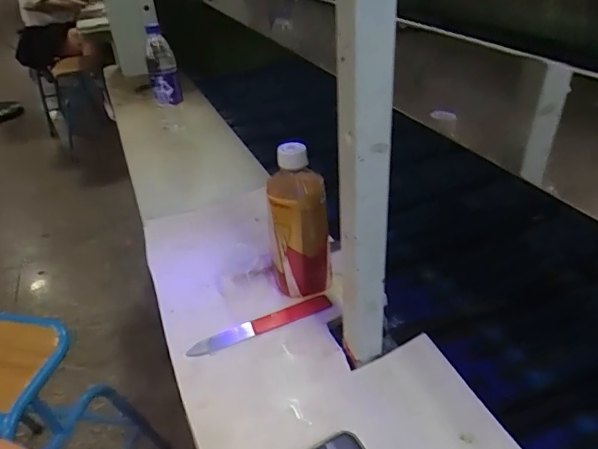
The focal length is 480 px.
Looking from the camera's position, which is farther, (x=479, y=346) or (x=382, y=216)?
(x=479, y=346)

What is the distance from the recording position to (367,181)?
0.378 metres

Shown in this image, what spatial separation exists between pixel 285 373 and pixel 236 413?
0.062m

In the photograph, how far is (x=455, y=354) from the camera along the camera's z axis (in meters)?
0.571

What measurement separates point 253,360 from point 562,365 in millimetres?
365

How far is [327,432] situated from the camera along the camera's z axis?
1.399 feet

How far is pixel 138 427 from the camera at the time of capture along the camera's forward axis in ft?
3.743

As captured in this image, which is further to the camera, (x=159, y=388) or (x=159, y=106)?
(x=159, y=388)

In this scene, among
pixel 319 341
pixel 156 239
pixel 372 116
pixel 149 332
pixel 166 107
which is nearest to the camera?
pixel 372 116

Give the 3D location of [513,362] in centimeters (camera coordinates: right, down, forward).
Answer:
(25.5, 16.4, 56.6)

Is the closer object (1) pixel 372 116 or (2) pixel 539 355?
(1) pixel 372 116

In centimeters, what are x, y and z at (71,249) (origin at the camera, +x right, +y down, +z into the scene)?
(-95.3, 10.4, 199.2)

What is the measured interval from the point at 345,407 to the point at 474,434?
11.6cm

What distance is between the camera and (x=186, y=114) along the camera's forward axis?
1115mm

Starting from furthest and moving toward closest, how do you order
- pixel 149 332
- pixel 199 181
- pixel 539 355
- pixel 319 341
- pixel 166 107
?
pixel 149 332
pixel 166 107
pixel 199 181
pixel 539 355
pixel 319 341

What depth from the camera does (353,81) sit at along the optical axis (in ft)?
1.085

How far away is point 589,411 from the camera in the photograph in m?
0.504

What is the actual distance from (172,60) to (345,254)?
79.9 cm

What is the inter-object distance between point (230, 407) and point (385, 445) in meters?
0.151

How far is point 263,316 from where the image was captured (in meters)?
0.556

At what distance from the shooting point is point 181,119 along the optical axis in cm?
111.4

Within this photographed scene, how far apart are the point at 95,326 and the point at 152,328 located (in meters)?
0.251

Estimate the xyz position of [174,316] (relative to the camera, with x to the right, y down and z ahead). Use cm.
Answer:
(-15.1, 11.1, 57.7)
